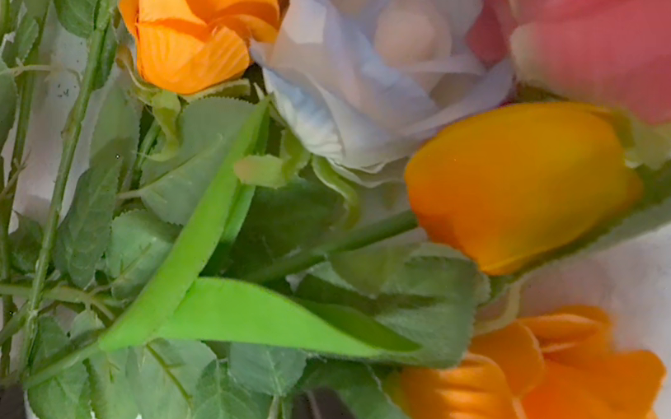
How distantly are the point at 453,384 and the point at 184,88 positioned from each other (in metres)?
0.121

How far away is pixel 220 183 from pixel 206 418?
0.287ft

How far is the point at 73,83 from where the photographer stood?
25.1 centimetres

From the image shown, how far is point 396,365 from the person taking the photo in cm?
17.5

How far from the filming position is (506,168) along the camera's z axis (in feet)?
0.466

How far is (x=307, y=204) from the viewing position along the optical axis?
19.3cm

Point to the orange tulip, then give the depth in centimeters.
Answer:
(517, 186), 14.1 centimeters

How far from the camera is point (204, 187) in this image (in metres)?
0.203

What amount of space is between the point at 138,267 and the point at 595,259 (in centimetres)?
15.1

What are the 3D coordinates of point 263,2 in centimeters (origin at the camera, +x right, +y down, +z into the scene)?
(-2.4, -6.5, 18.2)

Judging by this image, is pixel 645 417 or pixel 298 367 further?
pixel 298 367

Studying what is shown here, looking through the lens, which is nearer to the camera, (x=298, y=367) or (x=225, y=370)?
(x=298, y=367)

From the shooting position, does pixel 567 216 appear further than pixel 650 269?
No

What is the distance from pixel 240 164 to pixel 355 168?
3.6 cm

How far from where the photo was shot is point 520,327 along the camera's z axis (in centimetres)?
17.1

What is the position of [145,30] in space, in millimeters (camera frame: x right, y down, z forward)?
(-68, -60, 187)

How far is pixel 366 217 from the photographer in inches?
7.50

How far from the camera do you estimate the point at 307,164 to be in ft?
0.629
